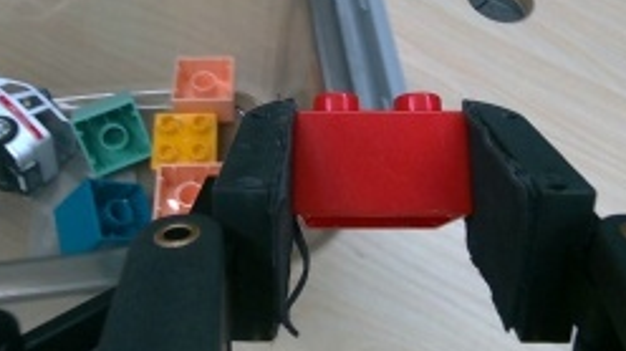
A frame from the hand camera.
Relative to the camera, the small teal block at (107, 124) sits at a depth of 27.7 cm.
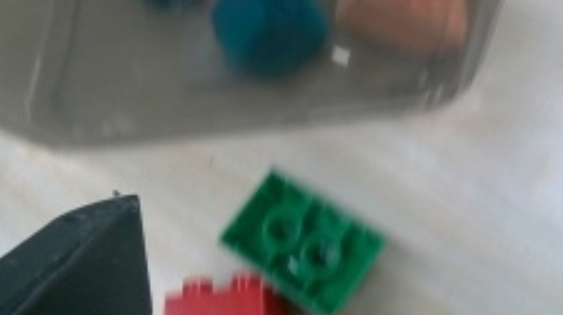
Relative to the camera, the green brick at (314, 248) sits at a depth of 17.9 cm.
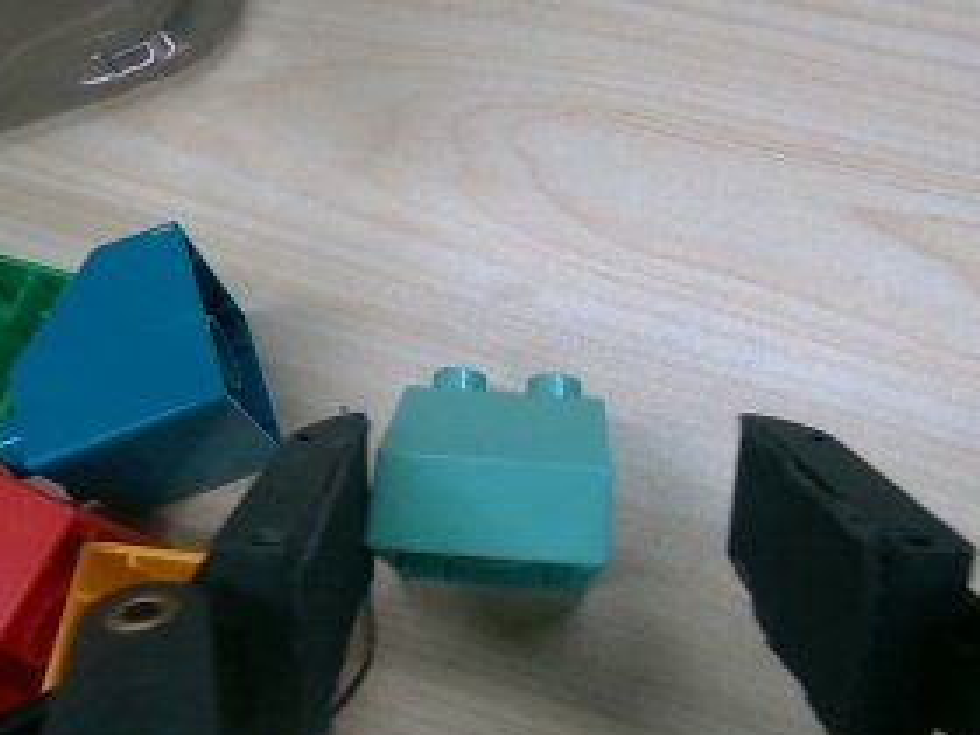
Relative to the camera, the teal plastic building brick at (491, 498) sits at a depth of 8.9 cm.
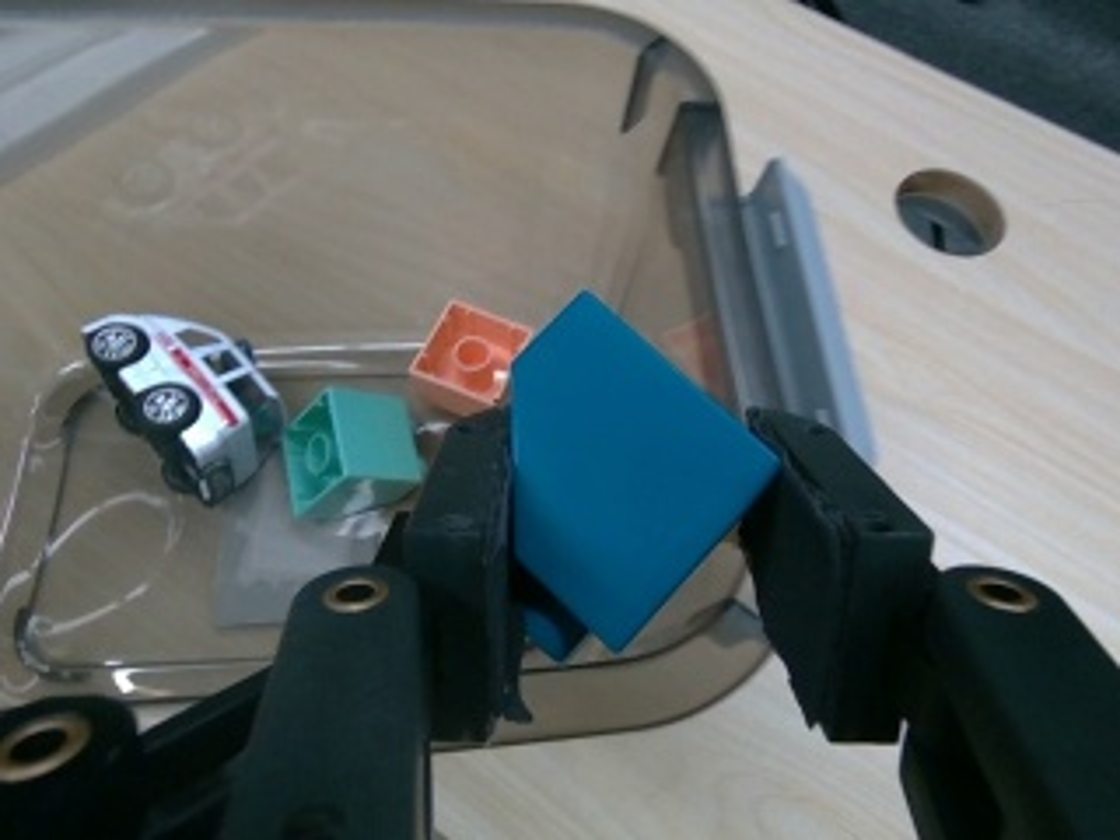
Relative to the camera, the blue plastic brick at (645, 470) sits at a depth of 8.9 cm.
